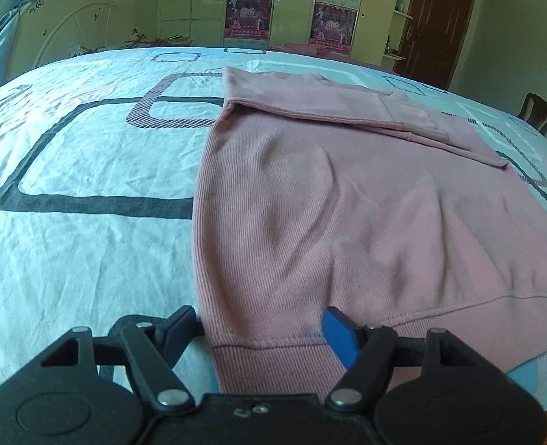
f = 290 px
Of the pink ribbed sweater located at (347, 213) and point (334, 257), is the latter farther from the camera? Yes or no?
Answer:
No
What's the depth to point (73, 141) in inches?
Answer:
Around 10.2 inches
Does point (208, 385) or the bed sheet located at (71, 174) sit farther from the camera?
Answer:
The bed sheet located at (71, 174)
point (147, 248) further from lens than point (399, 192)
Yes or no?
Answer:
No
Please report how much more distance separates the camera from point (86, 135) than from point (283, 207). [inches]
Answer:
Around 2.0 inches
